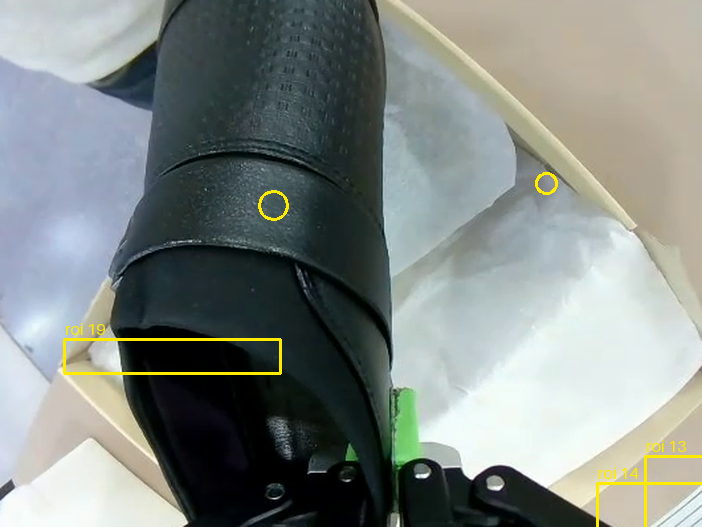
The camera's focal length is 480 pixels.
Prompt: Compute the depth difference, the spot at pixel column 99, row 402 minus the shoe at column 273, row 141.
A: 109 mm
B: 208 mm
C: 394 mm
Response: B

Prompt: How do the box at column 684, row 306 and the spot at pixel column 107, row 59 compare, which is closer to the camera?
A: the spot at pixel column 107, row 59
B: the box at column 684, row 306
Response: B

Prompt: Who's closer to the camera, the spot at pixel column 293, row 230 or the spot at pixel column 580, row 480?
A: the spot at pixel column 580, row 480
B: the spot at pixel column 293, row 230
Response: B

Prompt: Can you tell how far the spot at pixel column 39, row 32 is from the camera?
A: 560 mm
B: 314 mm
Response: B

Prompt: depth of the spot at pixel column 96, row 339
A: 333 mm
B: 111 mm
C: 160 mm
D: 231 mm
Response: A

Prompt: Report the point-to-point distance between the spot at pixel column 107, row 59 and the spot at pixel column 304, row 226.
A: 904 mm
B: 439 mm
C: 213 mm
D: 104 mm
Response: B

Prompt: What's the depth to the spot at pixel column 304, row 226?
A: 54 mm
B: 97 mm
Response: B

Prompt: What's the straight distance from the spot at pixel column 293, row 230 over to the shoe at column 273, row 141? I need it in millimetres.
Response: 23 mm.

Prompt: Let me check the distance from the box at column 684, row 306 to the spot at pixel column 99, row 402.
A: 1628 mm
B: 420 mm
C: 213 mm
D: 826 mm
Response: B

